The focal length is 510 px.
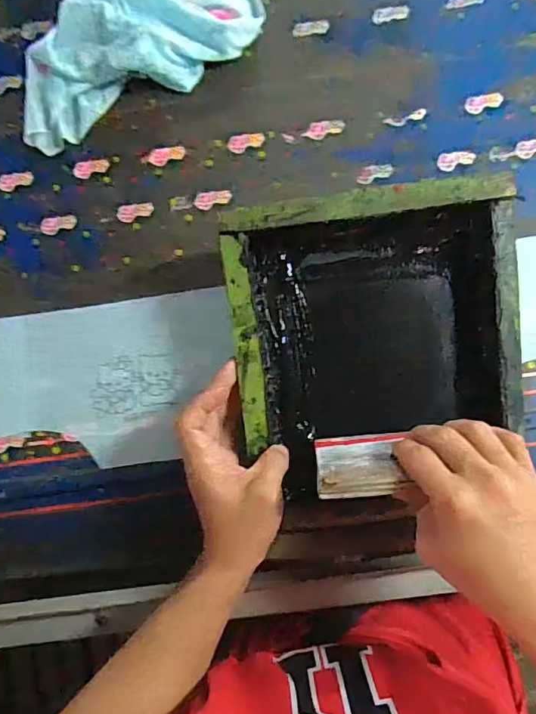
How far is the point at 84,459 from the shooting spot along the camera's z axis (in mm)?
475

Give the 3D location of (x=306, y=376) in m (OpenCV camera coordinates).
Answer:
(0.034, 0.019, 0.447)

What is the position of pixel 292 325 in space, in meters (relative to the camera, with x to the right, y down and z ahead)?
(0.021, -0.026, 0.444)

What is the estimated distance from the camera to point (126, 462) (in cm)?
47.2

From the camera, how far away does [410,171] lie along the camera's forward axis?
0.492 metres

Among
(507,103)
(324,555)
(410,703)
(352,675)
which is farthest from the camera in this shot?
(507,103)

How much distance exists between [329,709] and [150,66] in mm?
566

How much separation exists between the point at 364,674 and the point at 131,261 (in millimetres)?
418

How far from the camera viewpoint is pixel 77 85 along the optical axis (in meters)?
0.531

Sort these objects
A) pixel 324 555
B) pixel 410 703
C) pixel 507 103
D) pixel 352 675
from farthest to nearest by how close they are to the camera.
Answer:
pixel 507 103
pixel 324 555
pixel 352 675
pixel 410 703

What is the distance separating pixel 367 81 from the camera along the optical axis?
511 millimetres

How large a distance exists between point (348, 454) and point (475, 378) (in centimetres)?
13.6

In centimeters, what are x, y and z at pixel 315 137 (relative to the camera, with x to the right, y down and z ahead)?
(4.6, -20.6, 50.6)

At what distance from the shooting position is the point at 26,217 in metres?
0.520

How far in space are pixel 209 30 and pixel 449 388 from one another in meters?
0.398

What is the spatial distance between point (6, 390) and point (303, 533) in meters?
0.315

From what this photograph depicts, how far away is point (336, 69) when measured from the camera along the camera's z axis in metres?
0.517

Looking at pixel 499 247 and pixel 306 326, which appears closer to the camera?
pixel 499 247

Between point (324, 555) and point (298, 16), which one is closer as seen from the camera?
point (324, 555)

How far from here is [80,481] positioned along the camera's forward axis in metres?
0.472

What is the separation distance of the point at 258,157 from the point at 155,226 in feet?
0.390

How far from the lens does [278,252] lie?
1.420 feet
